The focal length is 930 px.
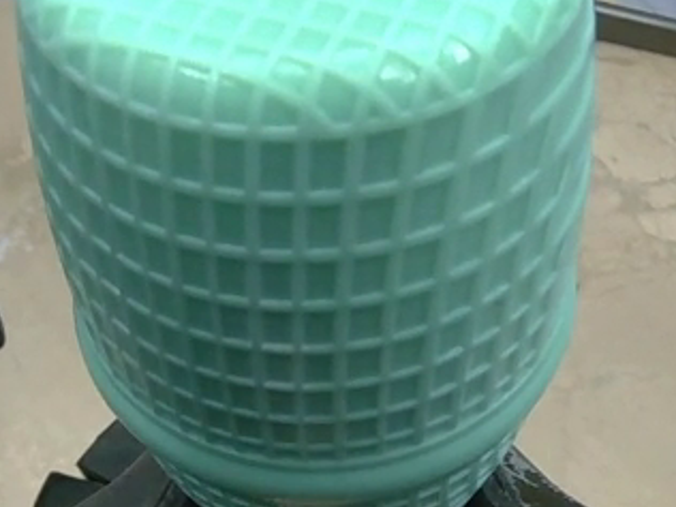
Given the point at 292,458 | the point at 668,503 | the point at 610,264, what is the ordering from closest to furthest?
the point at 292,458 < the point at 668,503 < the point at 610,264

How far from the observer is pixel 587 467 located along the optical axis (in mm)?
502

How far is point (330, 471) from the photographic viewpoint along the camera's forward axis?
0.247 feet

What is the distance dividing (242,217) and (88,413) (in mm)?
453

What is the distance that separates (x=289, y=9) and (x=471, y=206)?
1.7cm

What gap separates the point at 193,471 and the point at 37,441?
1.405 feet

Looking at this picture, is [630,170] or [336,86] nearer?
[336,86]

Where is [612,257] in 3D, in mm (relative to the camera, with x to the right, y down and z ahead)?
(169, 3, 569)

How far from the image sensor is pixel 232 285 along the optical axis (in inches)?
2.43

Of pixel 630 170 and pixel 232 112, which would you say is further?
pixel 630 170

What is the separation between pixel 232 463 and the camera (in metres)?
0.077

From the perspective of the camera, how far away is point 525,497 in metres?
0.102

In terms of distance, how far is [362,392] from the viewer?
69mm

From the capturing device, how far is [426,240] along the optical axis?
60mm

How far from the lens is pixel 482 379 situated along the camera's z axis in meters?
0.073

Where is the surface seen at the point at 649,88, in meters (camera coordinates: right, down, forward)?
(0.212, -0.111, 0.638)

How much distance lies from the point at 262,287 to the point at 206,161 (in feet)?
0.034

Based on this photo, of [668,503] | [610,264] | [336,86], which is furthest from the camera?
[610,264]

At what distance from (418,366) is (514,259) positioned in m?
0.011

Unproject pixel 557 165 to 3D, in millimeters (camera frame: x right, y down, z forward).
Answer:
(15, -6, 64)

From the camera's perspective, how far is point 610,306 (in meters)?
0.552

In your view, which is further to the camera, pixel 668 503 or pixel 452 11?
pixel 668 503
